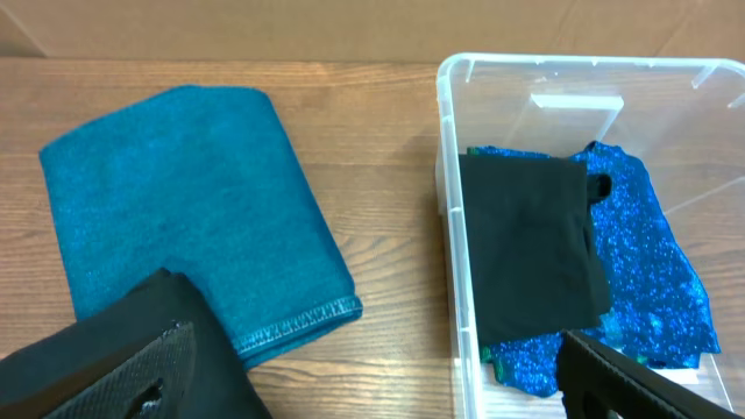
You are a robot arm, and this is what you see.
1. Which is closer to the gripper's fingertips, the blue denim cloth at (182,197) or the container at (658,106)?
blue denim cloth
2. As pictured, is the sparkly blue cloth at (658,325) to the right or the left of the gripper fingers?
right
3. If the robot picked up the blue denim cloth at (182,197), which way would it have to carry it in the image to reach the sparkly blue cloth at (658,325), down or up?
down
